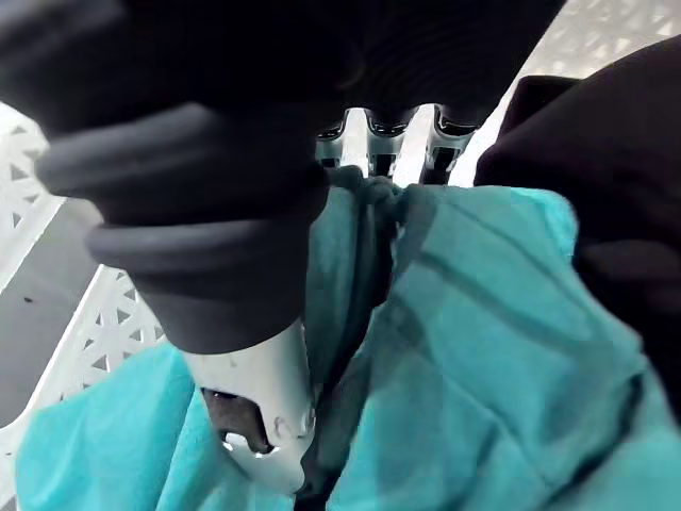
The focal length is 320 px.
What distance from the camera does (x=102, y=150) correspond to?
47 mm

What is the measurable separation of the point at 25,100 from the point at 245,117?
0.031 meters

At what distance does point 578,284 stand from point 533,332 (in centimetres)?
2.5

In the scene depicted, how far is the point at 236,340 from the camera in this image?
65 mm

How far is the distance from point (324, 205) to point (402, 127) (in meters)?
0.061

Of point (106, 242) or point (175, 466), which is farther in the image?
point (175, 466)

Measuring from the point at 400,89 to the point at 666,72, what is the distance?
0.369 ft

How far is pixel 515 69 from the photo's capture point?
0.241 ft

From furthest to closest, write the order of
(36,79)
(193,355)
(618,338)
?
(618,338), (193,355), (36,79)

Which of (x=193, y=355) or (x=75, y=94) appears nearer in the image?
(x=75, y=94)

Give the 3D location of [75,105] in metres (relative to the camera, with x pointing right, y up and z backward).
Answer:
(-0.036, 0.022, -0.044)

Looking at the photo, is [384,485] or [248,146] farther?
[384,485]

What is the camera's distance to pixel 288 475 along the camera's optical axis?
7.9 cm

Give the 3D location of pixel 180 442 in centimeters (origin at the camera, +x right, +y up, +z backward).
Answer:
(-3.9, -4.4, -8.1)

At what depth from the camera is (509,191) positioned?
109mm

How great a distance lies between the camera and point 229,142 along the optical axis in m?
0.046

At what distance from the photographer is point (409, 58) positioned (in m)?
0.064

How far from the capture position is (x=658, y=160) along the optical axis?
0.113 metres

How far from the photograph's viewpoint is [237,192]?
51 mm

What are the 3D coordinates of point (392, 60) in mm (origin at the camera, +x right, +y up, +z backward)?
(12, 42, -64)

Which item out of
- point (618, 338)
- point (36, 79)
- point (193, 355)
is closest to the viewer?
point (36, 79)

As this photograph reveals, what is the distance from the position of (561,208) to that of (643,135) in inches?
1.78

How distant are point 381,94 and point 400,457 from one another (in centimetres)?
9.1
